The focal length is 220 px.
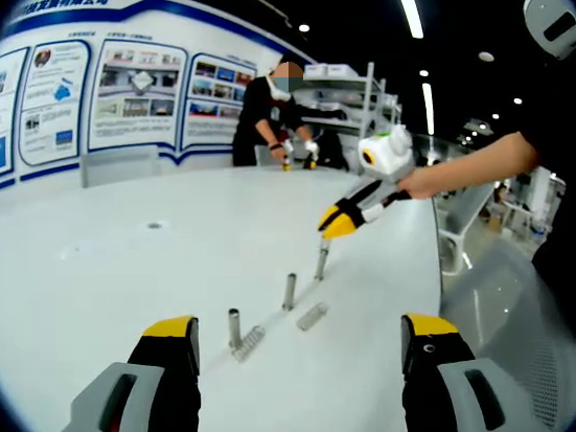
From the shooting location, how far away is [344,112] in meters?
2.266

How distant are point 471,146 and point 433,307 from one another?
237.79 inches

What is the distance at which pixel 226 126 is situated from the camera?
2.438m

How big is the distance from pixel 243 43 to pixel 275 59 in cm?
63.0

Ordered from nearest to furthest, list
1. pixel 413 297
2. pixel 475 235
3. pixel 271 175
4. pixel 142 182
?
1. pixel 413 297
2. pixel 142 182
3. pixel 271 175
4. pixel 475 235

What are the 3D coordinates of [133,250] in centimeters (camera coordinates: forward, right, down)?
(35.8, -30.7, 6.8)

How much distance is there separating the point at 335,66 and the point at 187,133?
6.307 feet

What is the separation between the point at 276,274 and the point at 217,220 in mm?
260

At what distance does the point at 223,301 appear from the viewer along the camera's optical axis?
0.958ft

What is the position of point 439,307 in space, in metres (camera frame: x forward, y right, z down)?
(0.308, 0.273, 0.167)

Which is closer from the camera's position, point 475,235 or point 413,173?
point 413,173

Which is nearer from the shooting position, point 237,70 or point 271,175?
point 271,175

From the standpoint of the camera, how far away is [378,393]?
16.8cm

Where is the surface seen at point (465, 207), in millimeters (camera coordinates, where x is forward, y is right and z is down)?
(1006, 1052, -48)

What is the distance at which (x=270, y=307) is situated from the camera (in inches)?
11.70

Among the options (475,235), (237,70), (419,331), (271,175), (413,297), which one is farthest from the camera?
(475,235)

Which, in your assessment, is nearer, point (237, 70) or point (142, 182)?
point (142, 182)

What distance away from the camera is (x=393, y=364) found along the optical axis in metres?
0.205

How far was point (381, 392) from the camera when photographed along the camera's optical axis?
0.169 m

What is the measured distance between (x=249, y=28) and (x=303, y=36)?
1.179 metres

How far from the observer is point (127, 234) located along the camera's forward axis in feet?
1.331

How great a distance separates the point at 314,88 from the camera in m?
2.913

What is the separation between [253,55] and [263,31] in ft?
1.410
